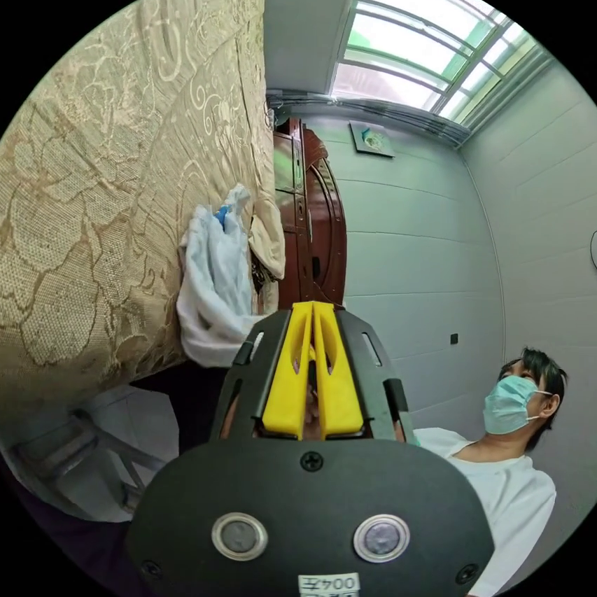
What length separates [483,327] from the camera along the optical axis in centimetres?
205.0

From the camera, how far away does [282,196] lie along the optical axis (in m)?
1.728

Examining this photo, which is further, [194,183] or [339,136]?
[339,136]

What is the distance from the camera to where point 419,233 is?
2.162 meters

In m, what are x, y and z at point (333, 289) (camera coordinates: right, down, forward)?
(0.340, -0.091, 1.907)

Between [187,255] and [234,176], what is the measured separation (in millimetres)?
592

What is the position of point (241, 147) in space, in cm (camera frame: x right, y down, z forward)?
(-28.6, -72.7, 77.7)

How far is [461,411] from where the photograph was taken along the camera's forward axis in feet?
6.325

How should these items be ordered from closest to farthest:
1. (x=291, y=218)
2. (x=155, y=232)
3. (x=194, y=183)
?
(x=155, y=232), (x=194, y=183), (x=291, y=218)

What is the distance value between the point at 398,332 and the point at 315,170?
211.8 cm

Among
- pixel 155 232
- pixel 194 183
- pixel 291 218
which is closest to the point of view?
pixel 155 232

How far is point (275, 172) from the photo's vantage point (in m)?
1.758

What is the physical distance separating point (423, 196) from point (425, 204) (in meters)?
0.141

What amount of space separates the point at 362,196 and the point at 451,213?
147.7cm

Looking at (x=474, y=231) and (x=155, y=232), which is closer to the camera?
(x=155, y=232)

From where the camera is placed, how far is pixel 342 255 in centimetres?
196.3

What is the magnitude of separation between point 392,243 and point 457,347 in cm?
161.5

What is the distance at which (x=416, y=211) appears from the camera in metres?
2.200

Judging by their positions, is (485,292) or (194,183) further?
(485,292)

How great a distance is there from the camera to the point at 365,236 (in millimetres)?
2116

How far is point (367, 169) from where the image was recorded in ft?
7.349

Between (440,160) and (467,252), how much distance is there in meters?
1.725

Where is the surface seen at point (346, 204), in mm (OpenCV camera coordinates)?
(547, -1112, 2150)
